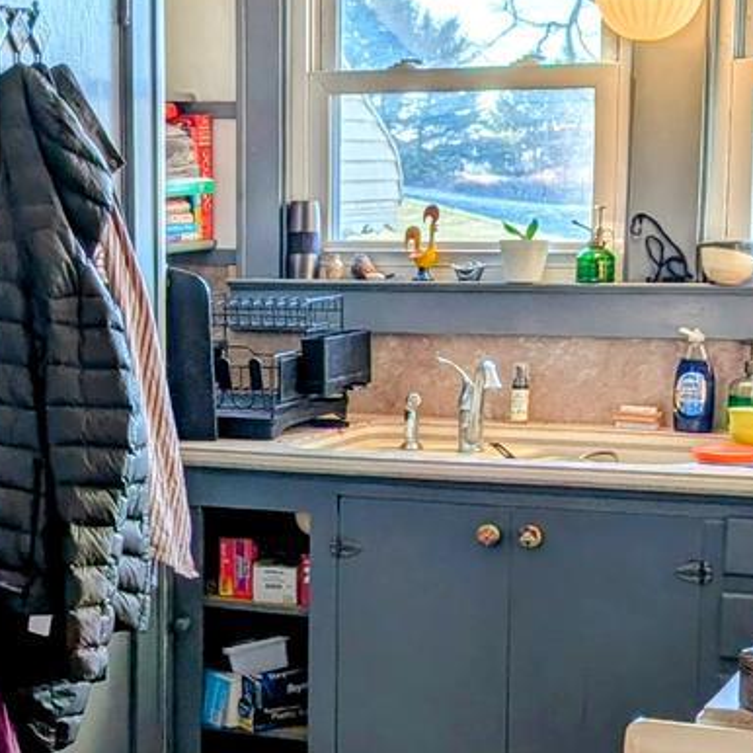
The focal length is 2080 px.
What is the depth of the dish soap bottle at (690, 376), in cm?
413.9
